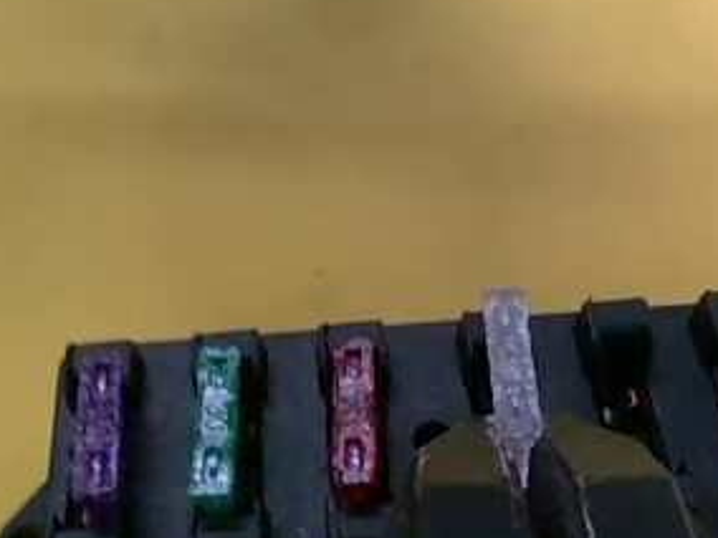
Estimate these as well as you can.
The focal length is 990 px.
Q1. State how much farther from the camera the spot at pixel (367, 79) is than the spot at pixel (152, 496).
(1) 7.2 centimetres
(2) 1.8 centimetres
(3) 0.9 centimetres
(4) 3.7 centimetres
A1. 1

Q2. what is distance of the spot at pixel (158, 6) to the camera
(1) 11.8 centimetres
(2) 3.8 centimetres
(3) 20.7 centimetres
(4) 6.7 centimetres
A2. 3

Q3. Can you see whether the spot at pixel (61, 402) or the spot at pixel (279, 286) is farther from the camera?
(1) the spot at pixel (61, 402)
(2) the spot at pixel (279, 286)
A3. 2

